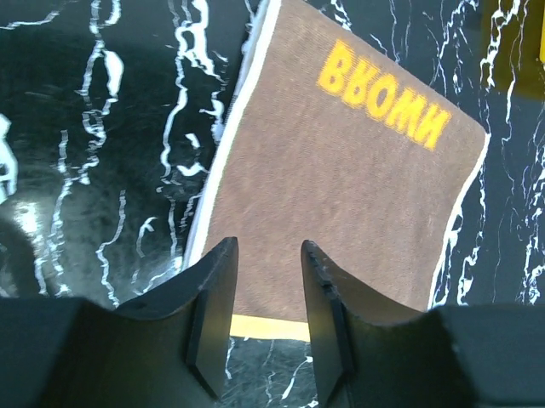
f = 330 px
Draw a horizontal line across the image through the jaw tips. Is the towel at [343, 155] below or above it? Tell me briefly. The towel at [343, 155] appears above the jaw tips in the image.
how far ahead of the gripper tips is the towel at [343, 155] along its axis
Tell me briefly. 126 mm from the fingertips.
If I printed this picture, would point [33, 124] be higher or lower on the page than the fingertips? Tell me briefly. Point [33, 124] is higher in the picture.
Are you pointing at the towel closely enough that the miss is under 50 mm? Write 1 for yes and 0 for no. 0
